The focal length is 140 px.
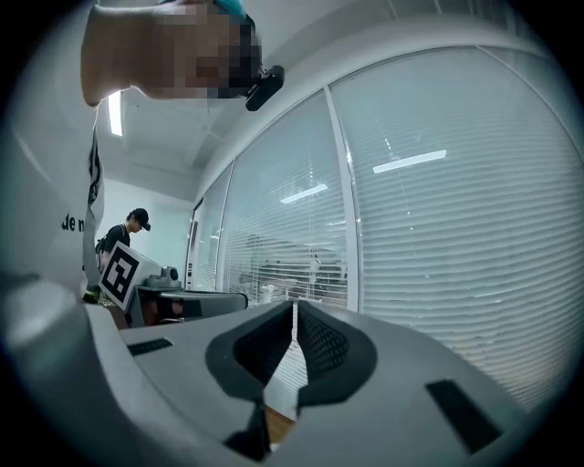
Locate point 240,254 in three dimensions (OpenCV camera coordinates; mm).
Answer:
(-368, 112, 857)

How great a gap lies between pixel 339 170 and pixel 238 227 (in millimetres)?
756

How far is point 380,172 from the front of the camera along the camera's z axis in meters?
0.40

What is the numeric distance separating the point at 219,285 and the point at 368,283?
1083 millimetres

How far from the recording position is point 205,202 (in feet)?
5.84

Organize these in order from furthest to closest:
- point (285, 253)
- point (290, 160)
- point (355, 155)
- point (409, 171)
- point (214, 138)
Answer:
point (214, 138), point (290, 160), point (285, 253), point (355, 155), point (409, 171)

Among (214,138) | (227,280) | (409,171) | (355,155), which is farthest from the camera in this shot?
(214,138)

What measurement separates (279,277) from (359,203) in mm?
450

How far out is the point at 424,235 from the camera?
294 millimetres

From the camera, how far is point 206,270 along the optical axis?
1.26m

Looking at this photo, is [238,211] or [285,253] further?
[238,211]

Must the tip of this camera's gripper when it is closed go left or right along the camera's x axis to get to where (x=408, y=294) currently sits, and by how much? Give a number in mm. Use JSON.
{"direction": "right", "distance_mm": 310}

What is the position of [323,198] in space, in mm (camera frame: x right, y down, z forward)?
(106, -153, 528)

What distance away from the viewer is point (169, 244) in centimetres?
216.5

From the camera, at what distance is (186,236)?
2416 mm

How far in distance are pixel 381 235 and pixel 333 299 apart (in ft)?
0.85

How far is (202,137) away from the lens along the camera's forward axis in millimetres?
1883

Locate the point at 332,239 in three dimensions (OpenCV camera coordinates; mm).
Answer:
(127, 9, 476)

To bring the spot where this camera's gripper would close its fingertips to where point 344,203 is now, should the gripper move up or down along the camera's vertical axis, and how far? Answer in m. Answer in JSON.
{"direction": "up", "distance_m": 0.170}

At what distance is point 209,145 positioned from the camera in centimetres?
209.6

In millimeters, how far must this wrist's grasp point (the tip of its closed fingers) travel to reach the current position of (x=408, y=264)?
375

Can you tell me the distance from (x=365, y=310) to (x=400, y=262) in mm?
175

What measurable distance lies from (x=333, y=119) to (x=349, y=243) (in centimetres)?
61.0

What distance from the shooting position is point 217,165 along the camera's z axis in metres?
1.73

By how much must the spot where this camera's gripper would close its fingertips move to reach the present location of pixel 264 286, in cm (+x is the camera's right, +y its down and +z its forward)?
(-15.8, 20.1, 55.8)

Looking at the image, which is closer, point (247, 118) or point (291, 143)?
point (291, 143)

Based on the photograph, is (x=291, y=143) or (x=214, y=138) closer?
(x=291, y=143)
